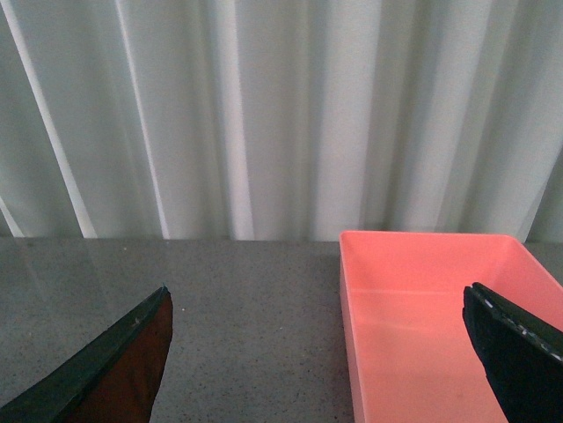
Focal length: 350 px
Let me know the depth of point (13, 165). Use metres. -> 0.631 m
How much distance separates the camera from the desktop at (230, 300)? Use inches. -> 20.8 in
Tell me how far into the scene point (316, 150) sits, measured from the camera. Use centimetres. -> 59.4 cm
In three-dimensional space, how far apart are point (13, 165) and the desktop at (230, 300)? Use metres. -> 0.477 m
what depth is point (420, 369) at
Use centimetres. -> 41.6 cm
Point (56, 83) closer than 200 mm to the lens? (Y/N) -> N
